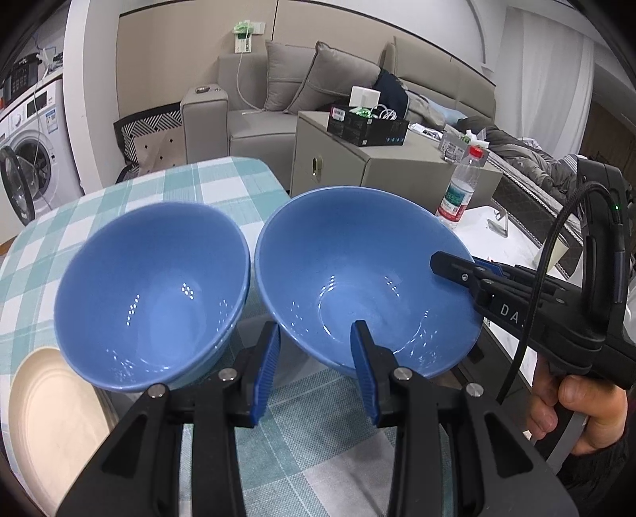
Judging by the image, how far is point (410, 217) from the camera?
207mm

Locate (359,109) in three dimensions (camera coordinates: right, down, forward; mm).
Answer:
(107, -382, 510)

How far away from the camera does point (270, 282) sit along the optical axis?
154 millimetres

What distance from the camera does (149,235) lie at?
19.2 centimetres

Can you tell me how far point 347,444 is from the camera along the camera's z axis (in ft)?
0.52

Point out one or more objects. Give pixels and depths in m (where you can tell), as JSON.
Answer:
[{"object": "cream plate", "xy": [52, 414]}, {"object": "checked tablecloth", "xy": [207, 187], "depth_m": 0.389}]

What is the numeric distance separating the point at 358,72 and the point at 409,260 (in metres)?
1.25

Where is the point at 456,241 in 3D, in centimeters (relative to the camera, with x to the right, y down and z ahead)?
(12.0, -2.0, 18.4)

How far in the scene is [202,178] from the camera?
409mm

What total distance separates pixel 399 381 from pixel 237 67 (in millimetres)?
1612

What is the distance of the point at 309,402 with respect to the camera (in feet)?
0.60

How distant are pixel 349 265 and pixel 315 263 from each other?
1.39 inches

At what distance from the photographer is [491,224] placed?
646 mm

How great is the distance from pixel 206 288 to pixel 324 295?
4.12 inches

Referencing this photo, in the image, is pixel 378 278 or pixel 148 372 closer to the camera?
pixel 148 372

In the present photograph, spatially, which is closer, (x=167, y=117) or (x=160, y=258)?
(x=160, y=258)

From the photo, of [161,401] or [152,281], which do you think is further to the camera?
[152,281]

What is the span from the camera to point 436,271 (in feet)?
0.58
